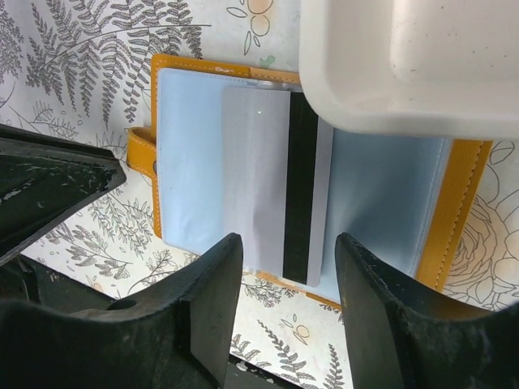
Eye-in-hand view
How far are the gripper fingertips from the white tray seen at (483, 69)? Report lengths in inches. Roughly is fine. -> The fingertips are 4 inches from the white tray.
